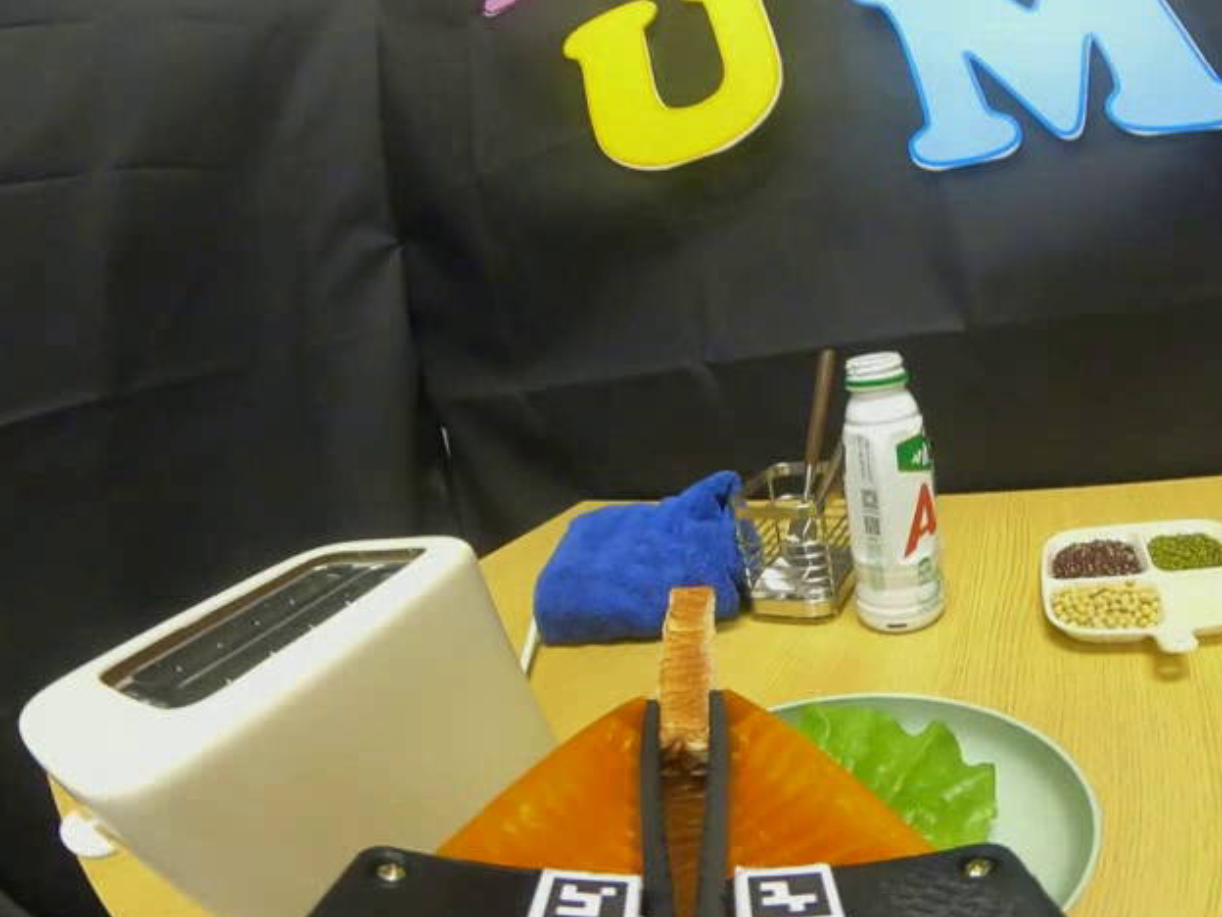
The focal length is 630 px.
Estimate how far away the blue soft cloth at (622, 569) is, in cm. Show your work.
True size ≈ 15.7 cm
Edge pixels: (532, 592), (736, 542)
Size in the image = √((736 - 532)² + (592 - 542)²) = 210 px
Distance = focal length · true size / size in the image = 630 · 15.7 / 210 = 47.1 cm
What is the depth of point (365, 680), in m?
0.164
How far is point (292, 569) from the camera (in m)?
0.259
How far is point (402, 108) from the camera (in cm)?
90.4
